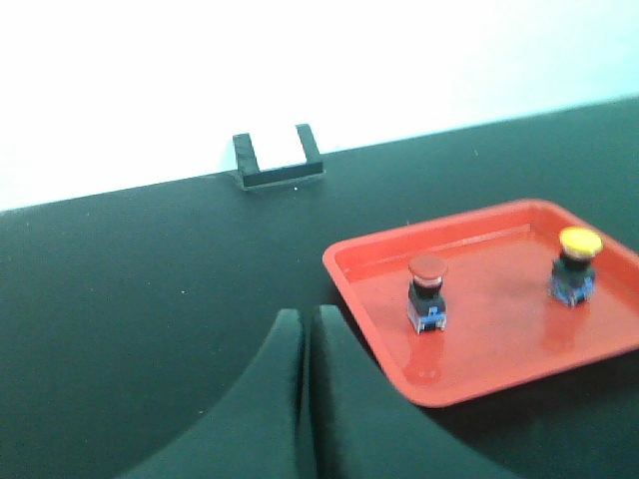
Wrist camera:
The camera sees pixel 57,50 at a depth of 76.5 cm.
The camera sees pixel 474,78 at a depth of 98.8 cm.
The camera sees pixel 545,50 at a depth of 100.5 cm.
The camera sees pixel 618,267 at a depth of 56.0 cm.
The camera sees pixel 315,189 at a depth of 83.6 cm.
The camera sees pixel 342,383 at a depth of 8.2 cm.
